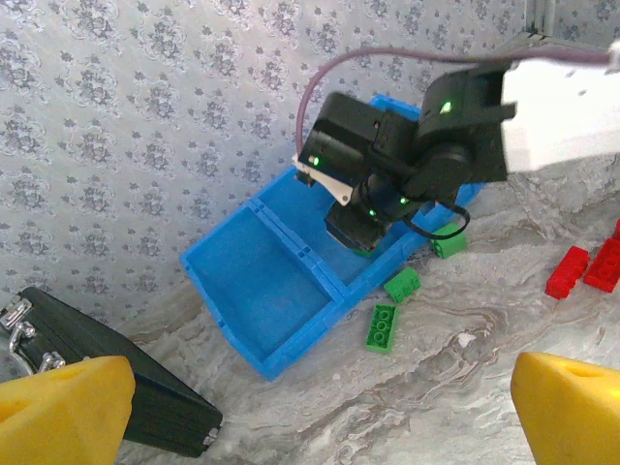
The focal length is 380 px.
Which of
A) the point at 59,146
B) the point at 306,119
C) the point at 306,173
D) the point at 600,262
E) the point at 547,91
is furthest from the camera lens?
the point at 306,119

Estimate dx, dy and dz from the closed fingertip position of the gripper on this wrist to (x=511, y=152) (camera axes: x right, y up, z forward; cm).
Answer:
(13.1, 8.9, 16.1)

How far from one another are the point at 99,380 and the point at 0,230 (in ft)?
2.074

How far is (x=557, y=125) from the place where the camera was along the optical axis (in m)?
0.235

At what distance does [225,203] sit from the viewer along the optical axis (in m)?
0.722

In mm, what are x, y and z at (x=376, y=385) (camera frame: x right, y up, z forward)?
(81, -200, 498)

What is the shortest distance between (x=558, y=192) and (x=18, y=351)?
76.7 centimetres

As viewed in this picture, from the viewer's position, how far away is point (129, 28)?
1.636 ft

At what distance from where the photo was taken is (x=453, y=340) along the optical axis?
0.497 m

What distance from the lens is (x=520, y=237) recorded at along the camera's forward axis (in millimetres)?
547

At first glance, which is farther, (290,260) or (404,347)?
(290,260)

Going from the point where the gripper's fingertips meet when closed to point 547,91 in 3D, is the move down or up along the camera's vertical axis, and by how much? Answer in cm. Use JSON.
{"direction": "up", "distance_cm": 12.2}

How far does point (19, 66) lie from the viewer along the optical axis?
1.526 ft

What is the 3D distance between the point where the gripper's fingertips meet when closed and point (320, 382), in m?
0.468

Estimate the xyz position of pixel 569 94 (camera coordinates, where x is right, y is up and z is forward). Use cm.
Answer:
(15.1, 8.2, 22.3)

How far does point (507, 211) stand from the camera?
581mm

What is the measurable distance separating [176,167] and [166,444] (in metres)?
0.411

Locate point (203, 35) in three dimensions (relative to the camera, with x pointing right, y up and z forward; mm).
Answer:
(-161, 287, 547)

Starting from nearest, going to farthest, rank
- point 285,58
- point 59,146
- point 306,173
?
point 306,173 < point 59,146 < point 285,58

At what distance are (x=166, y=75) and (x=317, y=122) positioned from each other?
0.358 metres

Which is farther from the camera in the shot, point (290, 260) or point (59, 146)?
point (290, 260)

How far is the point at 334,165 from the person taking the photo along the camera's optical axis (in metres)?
0.324

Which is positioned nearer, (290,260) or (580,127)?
(580,127)

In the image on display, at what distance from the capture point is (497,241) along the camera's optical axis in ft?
1.827

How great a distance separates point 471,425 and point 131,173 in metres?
0.594

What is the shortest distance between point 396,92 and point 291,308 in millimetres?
488

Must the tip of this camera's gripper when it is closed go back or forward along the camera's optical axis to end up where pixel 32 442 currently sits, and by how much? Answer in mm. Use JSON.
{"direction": "back", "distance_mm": 30}
